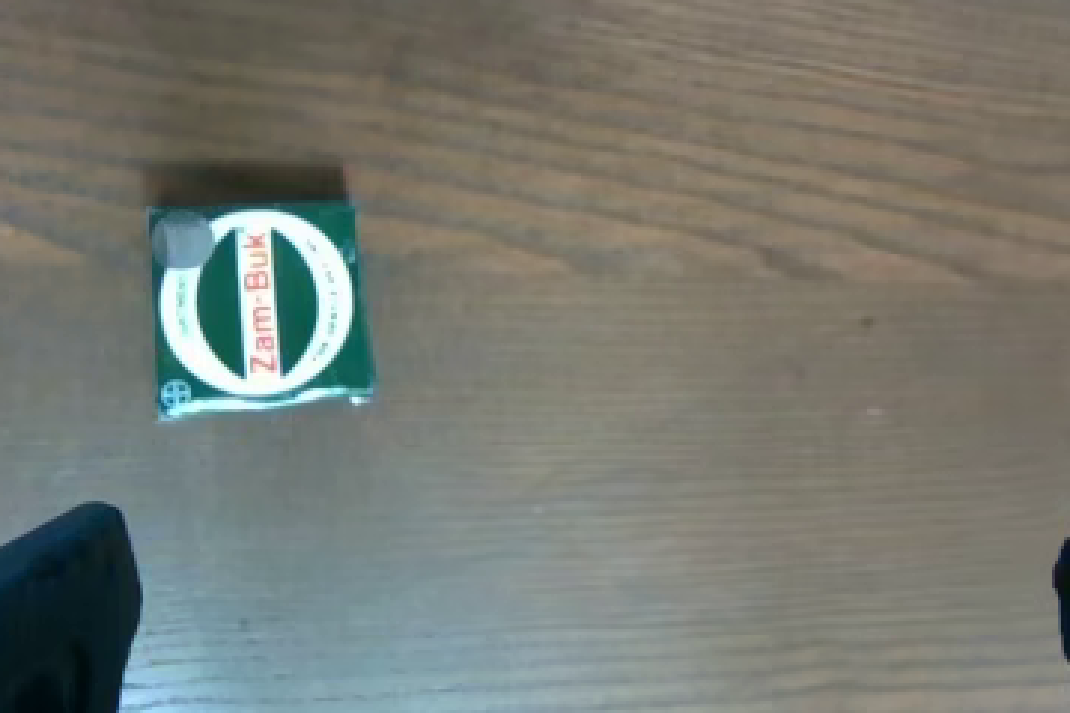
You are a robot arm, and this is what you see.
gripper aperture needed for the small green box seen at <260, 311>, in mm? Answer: 60 millimeters
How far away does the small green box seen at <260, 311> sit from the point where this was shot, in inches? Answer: The camera is 12 inches from the small green box seen at <260, 311>.
